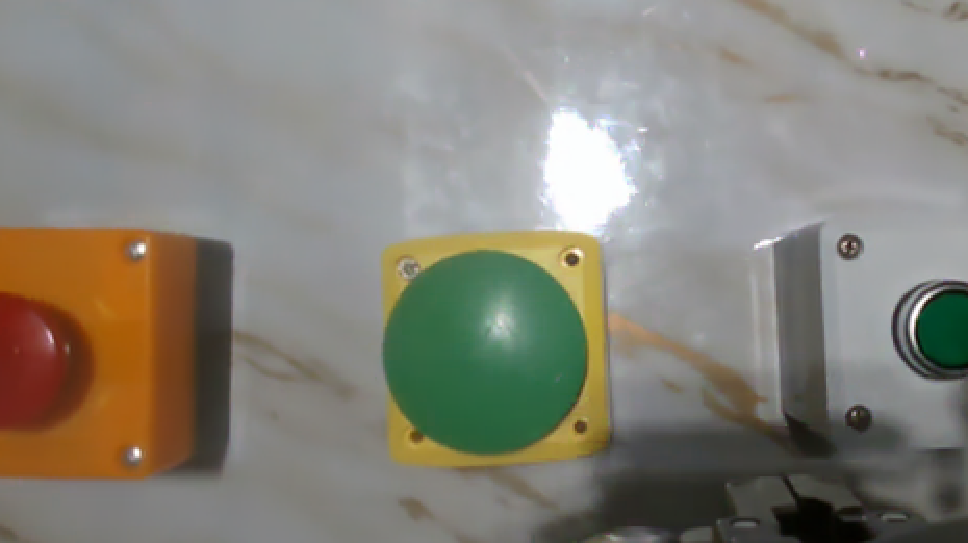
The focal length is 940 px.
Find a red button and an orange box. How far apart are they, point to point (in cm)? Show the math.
Red button: at (7, 346), depth: about 27.6 cm
Orange box: at (107, 275), depth: about 29.7 cm
Difference across the image: about 2.8 cm
Depth difference = 29.7 - 27.6 = 2.1 cm
Total distance = sqrt(difference across the image^2 + depth difference^2) = sqrt(2.8^2 + 2.1^2) = 3.5 cm
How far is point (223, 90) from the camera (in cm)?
36.1
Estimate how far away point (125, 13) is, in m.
0.360
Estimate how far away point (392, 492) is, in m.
0.363
